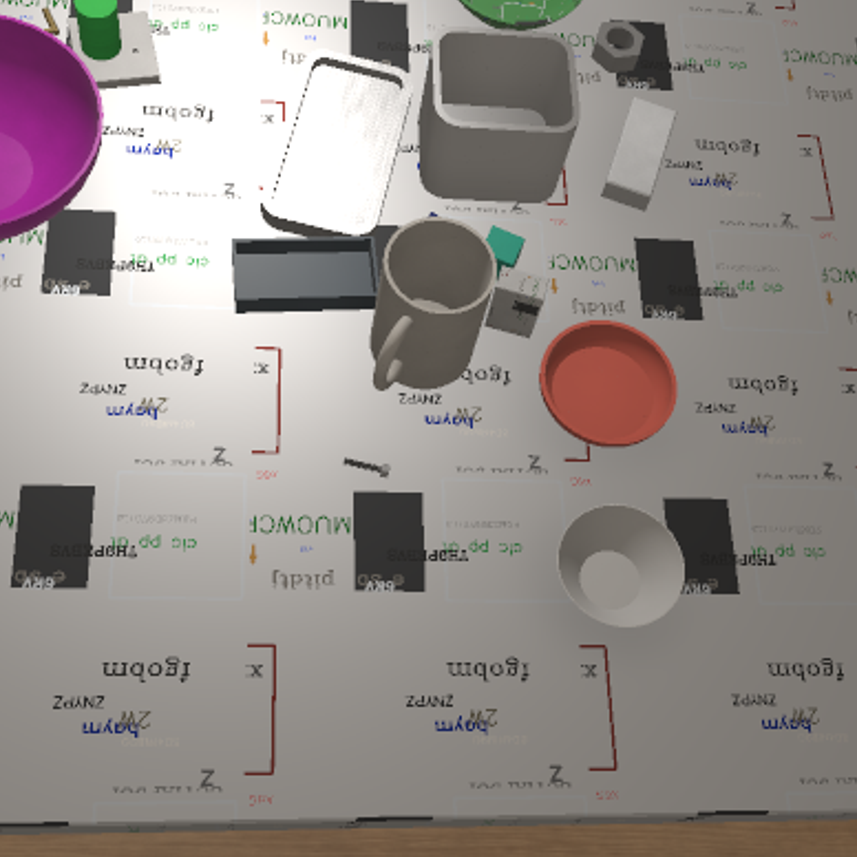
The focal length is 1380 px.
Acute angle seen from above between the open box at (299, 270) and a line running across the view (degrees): 6
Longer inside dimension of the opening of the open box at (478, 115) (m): 0.101
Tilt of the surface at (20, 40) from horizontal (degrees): 75
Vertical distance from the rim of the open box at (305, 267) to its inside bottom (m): 0.018
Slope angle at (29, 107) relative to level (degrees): 38
